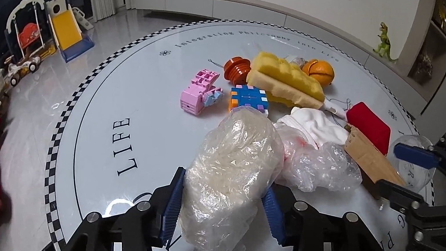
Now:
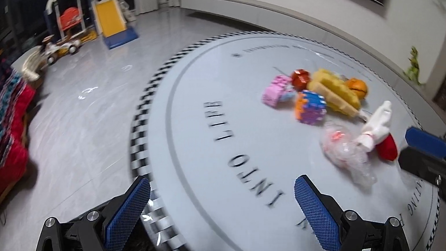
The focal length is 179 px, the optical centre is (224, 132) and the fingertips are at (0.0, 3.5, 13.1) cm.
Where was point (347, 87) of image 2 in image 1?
[302, 73]
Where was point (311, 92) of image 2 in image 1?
[247, 87]
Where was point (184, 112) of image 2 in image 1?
[91, 137]
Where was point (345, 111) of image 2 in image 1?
[304, 105]
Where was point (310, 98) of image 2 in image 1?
[244, 97]
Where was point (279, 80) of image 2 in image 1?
[201, 77]
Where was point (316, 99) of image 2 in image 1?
[254, 96]
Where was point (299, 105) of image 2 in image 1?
[230, 107]
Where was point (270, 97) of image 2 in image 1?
[188, 102]
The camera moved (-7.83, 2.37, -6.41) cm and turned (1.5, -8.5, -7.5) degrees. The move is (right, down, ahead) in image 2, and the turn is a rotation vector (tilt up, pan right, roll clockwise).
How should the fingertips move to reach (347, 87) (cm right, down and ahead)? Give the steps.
In image 1: (302, 73)
Lens distortion: too large to triangulate
Depth ~ 24.9 cm
Right of the camera ~ 21.3 cm
Down from the camera ~ -7.7 cm
Offset = (right, down, depth) - fingertips = (21.3, -7.7, 24.9) - (0.0, 3.5, 13.1) = (21.3, -11.2, 11.8) cm
Between the fingers? no
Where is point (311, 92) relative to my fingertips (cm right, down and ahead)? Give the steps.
In image 1: (247, 87)
Lens distortion: too large to triangulate
Depth ~ 25.8 cm
Right of the camera ~ 13.9 cm
Down from the camera ~ -6.5 cm
Offset = (right, down, depth) - fingertips = (13.9, -6.5, 25.8) - (0.0, 3.5, 13.1) = (13.9, -10.0, 12.7) cm
Between the fingers? no
